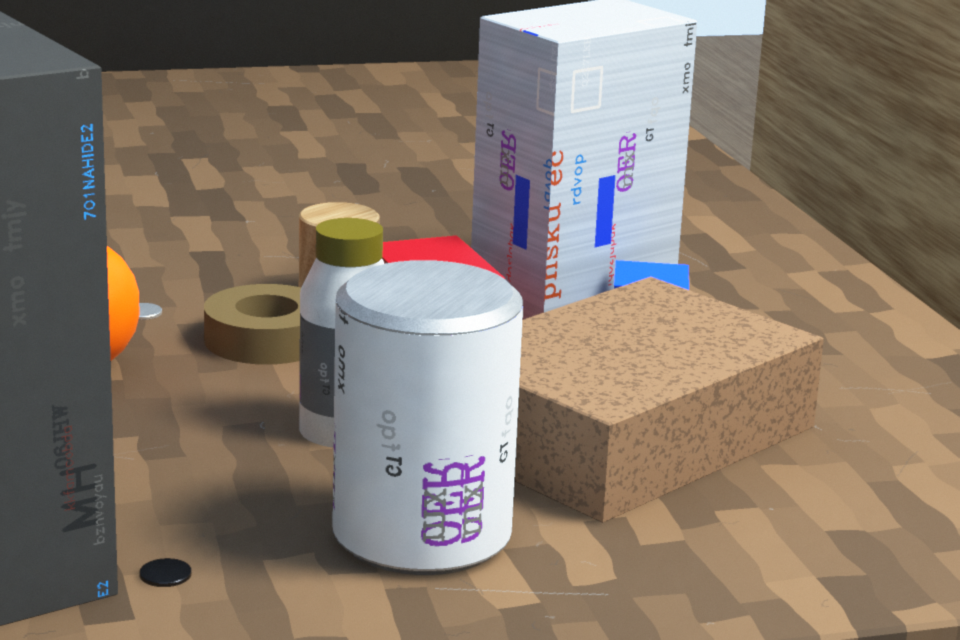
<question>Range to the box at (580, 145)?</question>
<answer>The box at (580, 145) sits about 100.3 cm away.</answer>
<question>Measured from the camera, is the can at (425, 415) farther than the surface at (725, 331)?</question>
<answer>No.</answer>
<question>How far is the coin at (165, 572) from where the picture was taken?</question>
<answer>Close to 78.5 cm.</answer>
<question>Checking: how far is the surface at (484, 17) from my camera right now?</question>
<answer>Maybe 101.4 cm.</answer>
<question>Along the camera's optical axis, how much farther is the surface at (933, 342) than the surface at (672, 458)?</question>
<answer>About 18.6 cm further away.</answer>
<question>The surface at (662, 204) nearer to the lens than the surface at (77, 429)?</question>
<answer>No.</answer>
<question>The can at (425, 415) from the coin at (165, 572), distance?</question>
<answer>The distance is about 12.3 cm.</answer>
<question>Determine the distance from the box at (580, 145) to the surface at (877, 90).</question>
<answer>I get 53.1 cm.</answer>
